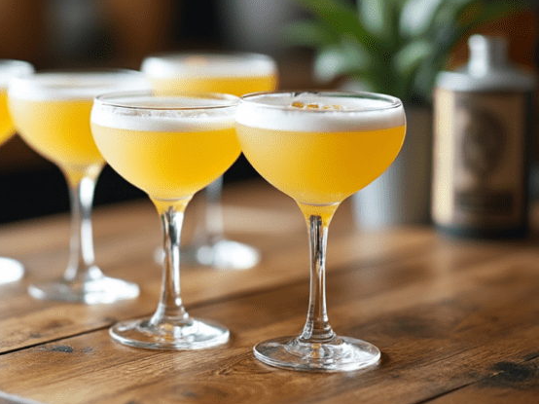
### Quick check: width of the glass bottle near [483, 144], in centimetres?
About 6.7cm

### How long is the plant pot on shelf near [402, 179], measured along its longest visible side, in centimetres?
About 9.6cm

### length the coupe glass near [317, 185] please
I need it in centimetres.
About 14.9cm

### Which is bigger, the glass foot near [317, 354] or the glass bottle near [483, 144]?
The glass bottle

### Find the distance between the glass bottle near [483, 144] and the camera. I need it in centimetres.
About 108.3cm

